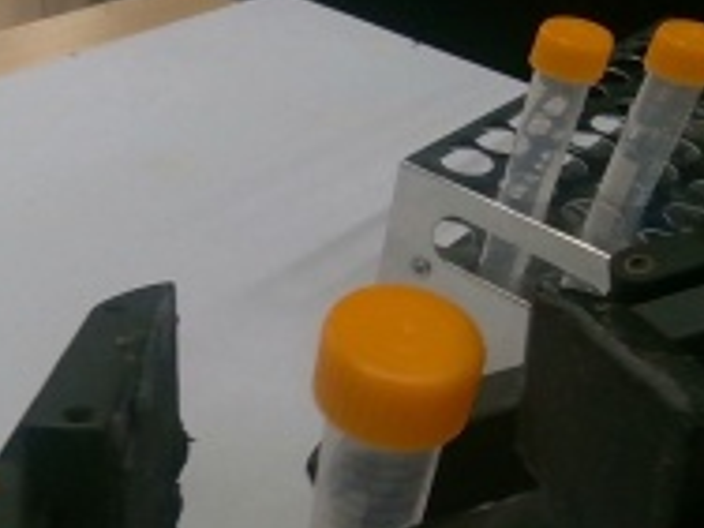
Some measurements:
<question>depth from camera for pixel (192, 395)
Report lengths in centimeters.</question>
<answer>28.0 cm</answer>
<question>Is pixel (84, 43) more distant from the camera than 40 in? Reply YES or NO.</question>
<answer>NO</answer>
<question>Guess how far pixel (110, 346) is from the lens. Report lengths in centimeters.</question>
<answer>8.8 cm</answer>
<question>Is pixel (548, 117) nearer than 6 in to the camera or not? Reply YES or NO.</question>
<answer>NO</answer>
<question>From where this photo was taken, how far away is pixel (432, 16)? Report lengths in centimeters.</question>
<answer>126.4 cm</answer>
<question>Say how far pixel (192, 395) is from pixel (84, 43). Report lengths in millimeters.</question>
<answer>363 mm</answer>
